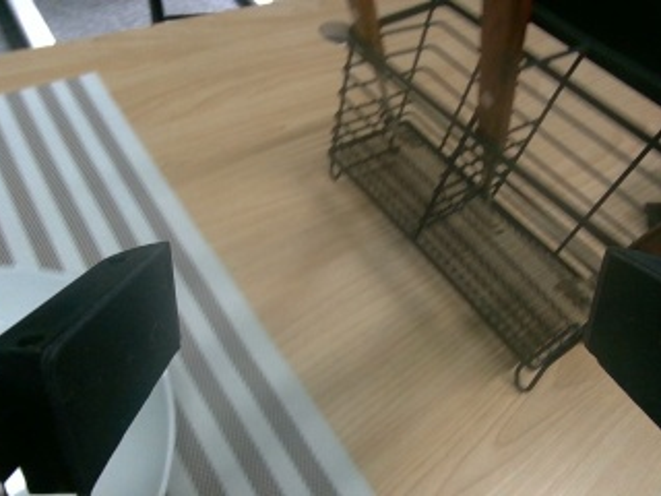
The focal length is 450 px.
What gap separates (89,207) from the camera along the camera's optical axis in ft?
1.005

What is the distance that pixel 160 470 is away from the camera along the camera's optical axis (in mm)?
205

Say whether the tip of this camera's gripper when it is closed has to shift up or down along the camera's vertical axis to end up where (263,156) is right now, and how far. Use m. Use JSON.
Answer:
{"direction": "up", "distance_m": 0.080}

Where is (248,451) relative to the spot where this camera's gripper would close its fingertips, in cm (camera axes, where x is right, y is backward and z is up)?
(-5.5, -11.8, -9.8)

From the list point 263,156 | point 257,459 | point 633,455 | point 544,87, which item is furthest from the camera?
point 544,87

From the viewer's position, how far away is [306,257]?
30.5 centimetres

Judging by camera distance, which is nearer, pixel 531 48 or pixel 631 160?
pixel 631 160

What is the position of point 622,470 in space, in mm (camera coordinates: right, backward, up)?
(165, -247, -125)

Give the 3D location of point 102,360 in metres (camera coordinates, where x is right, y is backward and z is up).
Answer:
(-0.034, -0.067, -0.017)

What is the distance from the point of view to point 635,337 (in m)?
0.078

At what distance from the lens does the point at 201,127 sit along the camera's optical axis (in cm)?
36.9

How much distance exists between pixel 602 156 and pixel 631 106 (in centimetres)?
11.4

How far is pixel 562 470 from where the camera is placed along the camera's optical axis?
9.57 inches

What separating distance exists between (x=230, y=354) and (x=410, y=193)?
0.185m

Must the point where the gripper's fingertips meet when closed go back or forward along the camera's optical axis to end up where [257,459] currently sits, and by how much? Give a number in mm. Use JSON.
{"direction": "forward", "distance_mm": 116}

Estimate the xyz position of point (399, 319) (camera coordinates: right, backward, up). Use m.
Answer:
(0.044, -0.286, -0.046)

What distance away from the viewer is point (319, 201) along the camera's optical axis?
1.105 feet

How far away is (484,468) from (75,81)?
421mm

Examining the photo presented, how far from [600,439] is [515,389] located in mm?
53

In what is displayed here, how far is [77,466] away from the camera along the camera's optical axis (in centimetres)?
6.2

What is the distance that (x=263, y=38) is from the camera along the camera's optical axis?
0.462m

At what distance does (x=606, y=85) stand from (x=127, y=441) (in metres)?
0.569

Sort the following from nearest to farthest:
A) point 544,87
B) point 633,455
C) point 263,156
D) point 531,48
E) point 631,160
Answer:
point 633,455 → point 263,156 → point 631,160 → point 544,87 → point 531,48

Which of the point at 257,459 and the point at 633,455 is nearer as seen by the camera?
the point at 257,459

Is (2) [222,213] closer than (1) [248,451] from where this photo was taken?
No

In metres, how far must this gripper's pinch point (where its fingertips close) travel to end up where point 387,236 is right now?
0.215
